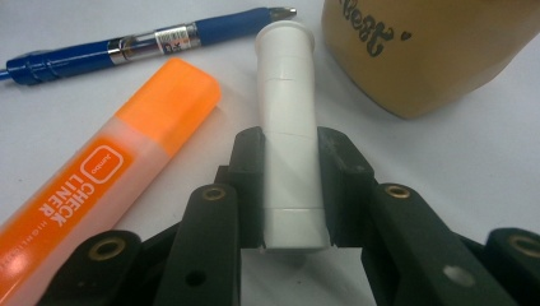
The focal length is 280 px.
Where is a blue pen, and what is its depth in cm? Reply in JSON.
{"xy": [42, 66], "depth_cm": 12.5}
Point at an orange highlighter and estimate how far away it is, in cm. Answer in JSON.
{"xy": [79, 204], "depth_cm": 8.7}
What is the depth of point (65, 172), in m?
0.09
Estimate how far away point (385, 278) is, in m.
0.06
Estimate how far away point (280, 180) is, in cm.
7.8
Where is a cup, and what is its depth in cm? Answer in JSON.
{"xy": [419, 50], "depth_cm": 9.3}
